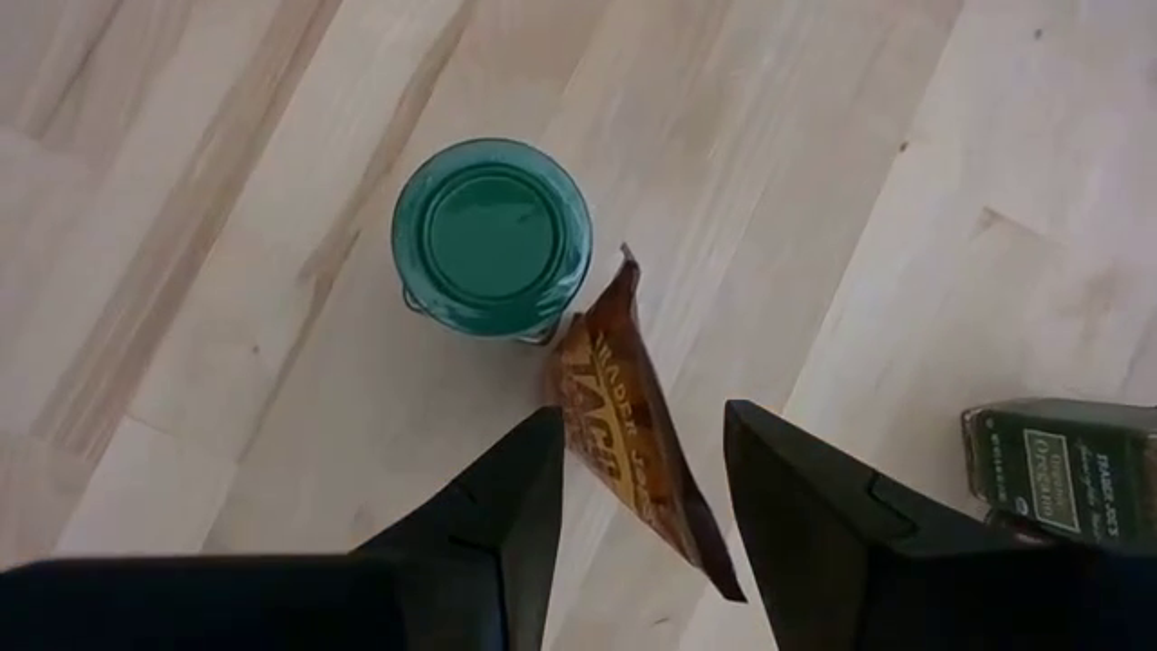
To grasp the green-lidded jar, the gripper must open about 0.04 meters.
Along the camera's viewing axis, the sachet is 0.14 meters out.
